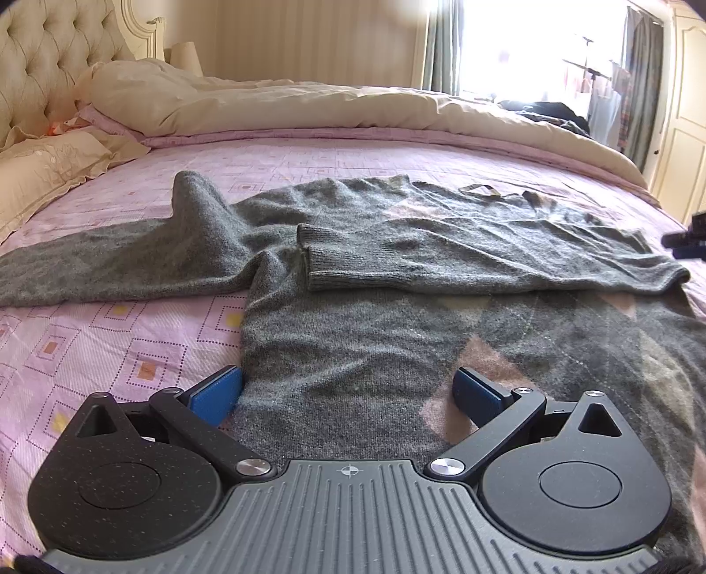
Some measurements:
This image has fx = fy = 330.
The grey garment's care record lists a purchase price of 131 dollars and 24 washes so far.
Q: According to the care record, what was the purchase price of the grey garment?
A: The purchase price was 131 dollars.
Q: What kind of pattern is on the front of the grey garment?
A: It has a diamond, argyle-style pattern.
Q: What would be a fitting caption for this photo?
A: Gripper facing a sweater on a bed
Q: What's the camera depth reading for the spot at <371, 261>, in millimetres?
A: 204 mm.
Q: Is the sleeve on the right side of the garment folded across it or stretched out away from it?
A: It is folded across the garment.
